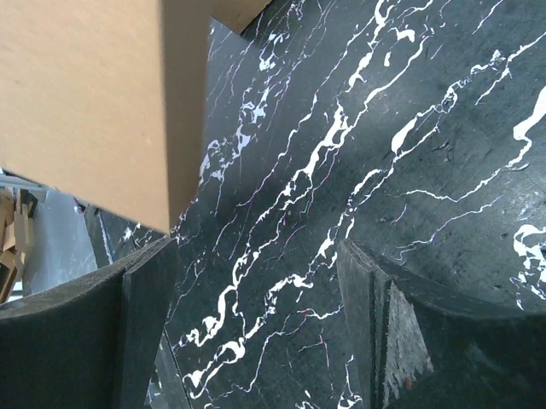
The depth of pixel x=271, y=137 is 32.9 cm.
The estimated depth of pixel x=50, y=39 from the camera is 18.9 cm.
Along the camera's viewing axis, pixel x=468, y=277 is 19.7 cm out.
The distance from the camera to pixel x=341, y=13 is 29.1 cm.
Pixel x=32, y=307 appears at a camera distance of 7.0 cm.
